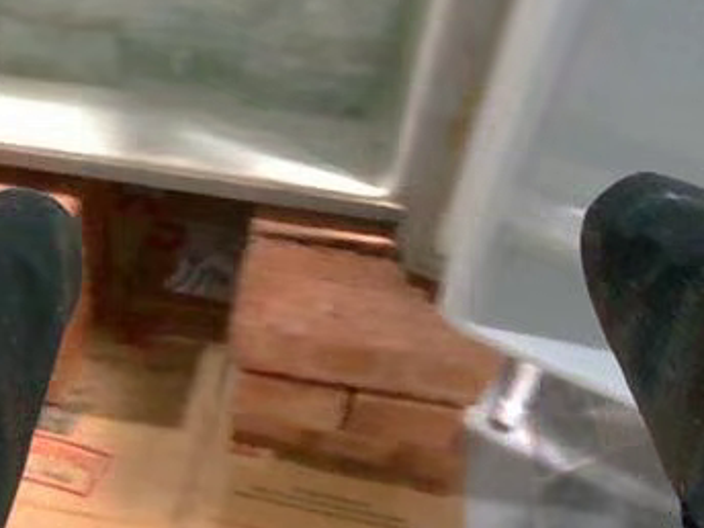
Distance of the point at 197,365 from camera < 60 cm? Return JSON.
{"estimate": false}
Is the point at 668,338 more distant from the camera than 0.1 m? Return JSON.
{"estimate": false}
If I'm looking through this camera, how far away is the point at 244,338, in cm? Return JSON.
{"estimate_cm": 65.4}
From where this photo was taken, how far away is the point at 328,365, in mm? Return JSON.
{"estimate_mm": 667}
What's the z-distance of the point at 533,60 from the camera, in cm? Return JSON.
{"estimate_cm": 41.2}
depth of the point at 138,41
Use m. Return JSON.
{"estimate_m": 0.682}
